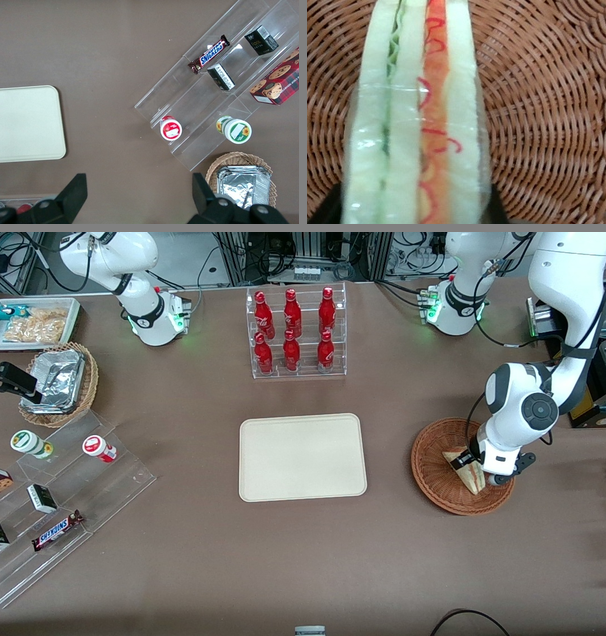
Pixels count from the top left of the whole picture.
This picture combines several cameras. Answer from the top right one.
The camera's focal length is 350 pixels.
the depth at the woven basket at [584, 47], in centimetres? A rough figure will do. 20 cm
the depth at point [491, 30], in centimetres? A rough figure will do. 20 cm
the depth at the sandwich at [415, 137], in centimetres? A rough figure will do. 13 cm
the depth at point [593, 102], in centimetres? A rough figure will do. 21 cm
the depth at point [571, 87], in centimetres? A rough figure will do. 21 cm
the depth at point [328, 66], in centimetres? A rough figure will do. 20 cm
